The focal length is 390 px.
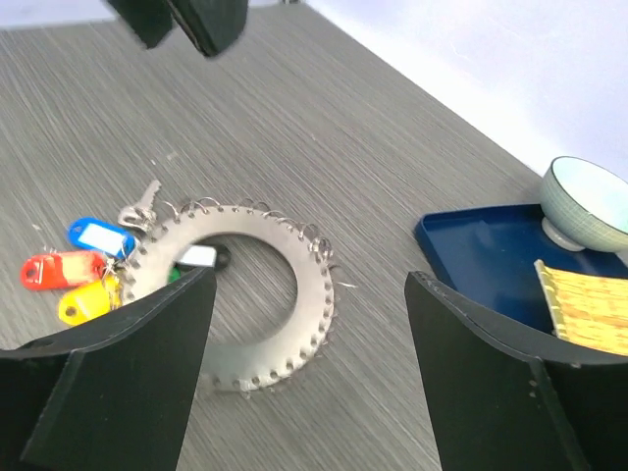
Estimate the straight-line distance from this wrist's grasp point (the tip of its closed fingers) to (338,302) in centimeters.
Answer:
14.1

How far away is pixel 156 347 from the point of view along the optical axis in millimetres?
97

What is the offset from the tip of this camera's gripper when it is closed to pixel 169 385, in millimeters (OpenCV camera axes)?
(-38, 24, -43)

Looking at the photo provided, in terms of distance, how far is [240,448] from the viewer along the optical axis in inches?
8.30

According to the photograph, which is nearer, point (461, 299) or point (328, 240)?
point (461, 299)

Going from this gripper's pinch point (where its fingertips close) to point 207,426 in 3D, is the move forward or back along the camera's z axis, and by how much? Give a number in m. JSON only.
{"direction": "forward", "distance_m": 0.064}

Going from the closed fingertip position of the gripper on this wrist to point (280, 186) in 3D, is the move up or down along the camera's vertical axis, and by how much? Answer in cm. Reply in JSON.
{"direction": "up", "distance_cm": 6.1}

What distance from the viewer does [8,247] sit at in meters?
0.249

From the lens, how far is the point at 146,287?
0.244 meters

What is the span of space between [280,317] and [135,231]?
124 mm

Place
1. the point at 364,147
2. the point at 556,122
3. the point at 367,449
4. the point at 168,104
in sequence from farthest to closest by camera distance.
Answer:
the point at 556,122 > the point at 364,147 > the point at 168,104 > the point at 367,449

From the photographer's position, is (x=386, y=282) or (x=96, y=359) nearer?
(x=96, y=359)

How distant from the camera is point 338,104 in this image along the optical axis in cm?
45.7

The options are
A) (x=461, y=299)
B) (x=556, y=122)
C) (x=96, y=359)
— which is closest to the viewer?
(x=96, y=359)

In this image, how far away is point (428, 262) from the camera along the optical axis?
333mm

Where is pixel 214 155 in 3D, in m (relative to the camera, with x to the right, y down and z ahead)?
(-0.093, -0.073, 0.351)

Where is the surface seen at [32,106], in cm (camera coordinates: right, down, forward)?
(-24.8, -11.3, 33.3)

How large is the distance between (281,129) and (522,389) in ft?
1.207

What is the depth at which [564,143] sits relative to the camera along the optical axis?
1.528 ft

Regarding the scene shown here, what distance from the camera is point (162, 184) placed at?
1.031ft

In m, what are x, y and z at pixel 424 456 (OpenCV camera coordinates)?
(0.066, 0.135, 0.232)

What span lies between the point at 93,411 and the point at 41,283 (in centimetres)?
20.7

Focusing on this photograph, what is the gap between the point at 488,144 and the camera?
1.593ft

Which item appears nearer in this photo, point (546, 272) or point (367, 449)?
point (367, 449)

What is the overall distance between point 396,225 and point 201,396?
0.715 feet

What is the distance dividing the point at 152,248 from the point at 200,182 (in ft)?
0.279

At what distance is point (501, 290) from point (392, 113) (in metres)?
0.256
